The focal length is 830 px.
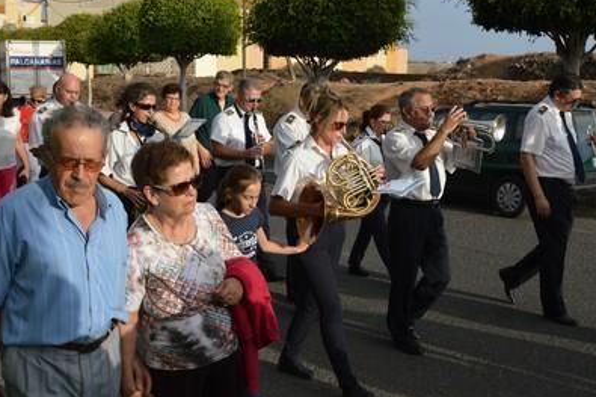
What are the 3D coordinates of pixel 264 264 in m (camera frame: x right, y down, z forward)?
(-0.28, 0.57, 7.20)

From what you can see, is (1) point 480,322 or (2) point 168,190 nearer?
(2) point 168,190

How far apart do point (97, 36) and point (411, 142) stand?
4574cm

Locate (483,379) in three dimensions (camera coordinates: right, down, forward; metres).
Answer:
(1.11, 1.09, 4.88)

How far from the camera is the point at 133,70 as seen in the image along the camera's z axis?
5989 centimetres

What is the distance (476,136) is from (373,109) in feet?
5.35

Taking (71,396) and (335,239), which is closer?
(71,396)

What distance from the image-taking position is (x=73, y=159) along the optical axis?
2653mm

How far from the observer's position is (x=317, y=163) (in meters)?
4.55

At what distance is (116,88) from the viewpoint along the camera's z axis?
41399mm

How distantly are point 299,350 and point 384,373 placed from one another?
536mm

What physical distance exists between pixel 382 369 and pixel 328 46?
2128 centimetres

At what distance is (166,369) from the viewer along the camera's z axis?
118 inches

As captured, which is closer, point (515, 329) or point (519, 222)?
point (515, 329)

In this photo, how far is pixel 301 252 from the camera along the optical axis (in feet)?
14.4

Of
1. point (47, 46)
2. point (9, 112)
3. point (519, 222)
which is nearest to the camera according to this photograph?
point (9, 112)

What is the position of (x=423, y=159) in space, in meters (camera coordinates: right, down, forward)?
(0.78, -0.24, 5.07)

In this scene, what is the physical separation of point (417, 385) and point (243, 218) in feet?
4.74

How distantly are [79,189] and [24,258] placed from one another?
0.87ft

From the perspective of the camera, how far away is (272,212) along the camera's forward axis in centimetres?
452

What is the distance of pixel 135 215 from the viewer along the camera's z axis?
628 centimetres

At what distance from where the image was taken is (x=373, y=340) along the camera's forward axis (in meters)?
5.67

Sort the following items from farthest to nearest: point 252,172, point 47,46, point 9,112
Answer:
point 47,46
point 9,112
point 252,172
